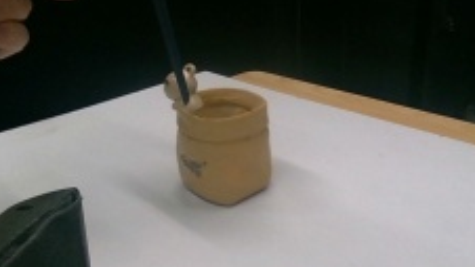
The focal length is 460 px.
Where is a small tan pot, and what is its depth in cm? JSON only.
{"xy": [223, 146], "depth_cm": 35.1}
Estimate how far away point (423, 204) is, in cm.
36.6
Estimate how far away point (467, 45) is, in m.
1.811
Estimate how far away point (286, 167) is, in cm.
43.5
